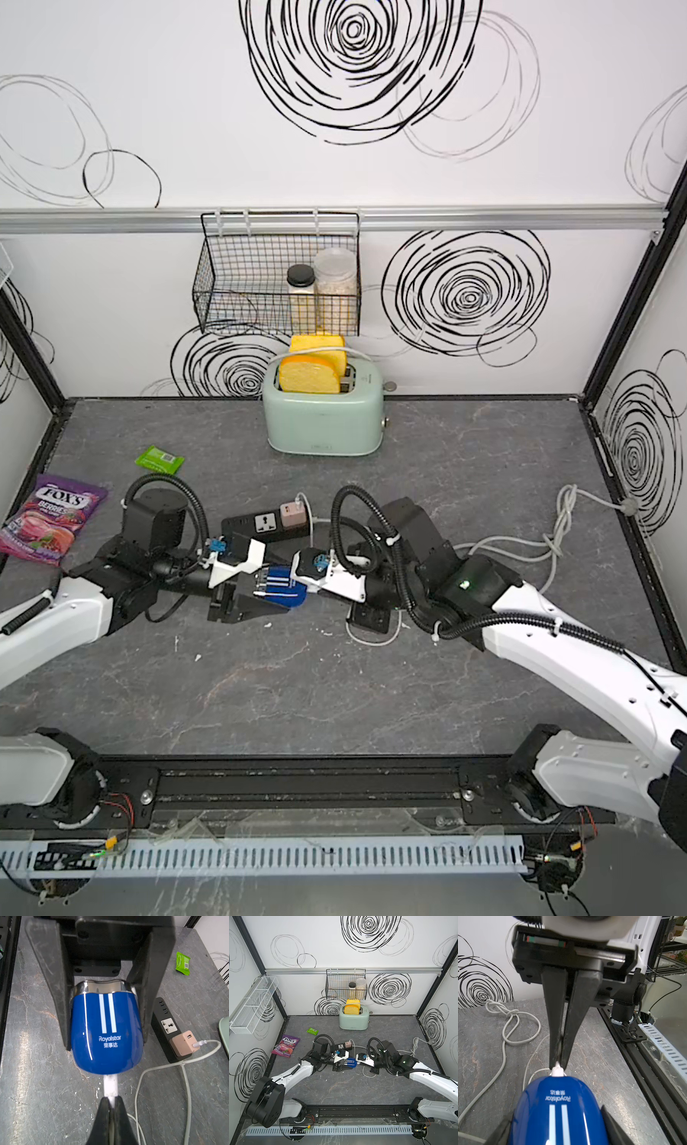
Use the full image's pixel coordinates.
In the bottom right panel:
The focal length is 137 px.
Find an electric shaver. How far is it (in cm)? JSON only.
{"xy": [560, 1127], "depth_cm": 6.7}
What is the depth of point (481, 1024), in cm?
53.2
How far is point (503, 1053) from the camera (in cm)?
39.8
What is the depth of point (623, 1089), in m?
0.290
